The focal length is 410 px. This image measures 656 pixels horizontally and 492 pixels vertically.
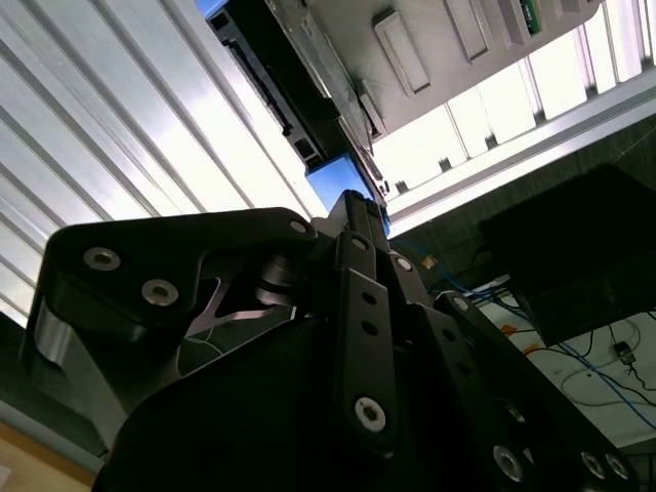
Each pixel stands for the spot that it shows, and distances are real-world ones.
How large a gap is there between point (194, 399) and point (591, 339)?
1764 millimetres

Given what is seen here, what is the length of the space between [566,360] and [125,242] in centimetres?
179.2

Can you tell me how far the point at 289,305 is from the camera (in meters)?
0.117

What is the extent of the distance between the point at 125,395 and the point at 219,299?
1.46 inches

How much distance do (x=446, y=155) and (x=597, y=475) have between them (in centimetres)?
28.6

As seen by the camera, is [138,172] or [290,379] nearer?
[290,379]

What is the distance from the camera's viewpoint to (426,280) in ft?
4.768

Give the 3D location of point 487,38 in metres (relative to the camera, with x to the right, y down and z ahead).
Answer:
(0.107, -0.137, 0.268)

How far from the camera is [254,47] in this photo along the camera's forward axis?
0.145 metres

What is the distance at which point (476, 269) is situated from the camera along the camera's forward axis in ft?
4.669

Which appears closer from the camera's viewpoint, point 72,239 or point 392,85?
point 72,239

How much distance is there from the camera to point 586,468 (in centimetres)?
7.6

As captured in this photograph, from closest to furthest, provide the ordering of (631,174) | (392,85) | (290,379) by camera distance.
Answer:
(290,379), (392,85), (631,174)

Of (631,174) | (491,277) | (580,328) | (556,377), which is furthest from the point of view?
(556,377)

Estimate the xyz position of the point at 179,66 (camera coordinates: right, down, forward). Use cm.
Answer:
(-10.6, -12.9, 29.1)

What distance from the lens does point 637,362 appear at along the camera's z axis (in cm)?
155.2

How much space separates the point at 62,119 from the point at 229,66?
139 mm

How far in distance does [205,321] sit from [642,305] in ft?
4.156

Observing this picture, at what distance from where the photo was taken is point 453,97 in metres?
0.299

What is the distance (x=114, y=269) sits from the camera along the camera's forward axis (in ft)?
0.243

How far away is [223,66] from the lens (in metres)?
0.291

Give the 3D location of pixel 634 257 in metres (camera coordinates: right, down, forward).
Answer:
(0.726, 0.033, 0.946)

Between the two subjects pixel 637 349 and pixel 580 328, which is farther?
pixel 637 349
